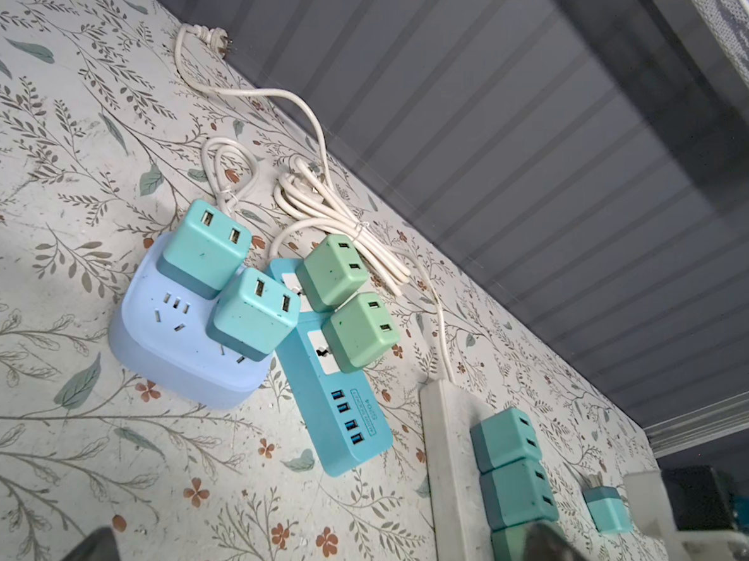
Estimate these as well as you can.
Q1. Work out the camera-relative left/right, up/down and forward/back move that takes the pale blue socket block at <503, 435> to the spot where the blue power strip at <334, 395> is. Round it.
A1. left 0.14 meters; up 0.04 meters; back 0.05 meters

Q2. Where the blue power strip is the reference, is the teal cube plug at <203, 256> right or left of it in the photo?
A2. left

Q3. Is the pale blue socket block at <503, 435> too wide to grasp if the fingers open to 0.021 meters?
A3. yes

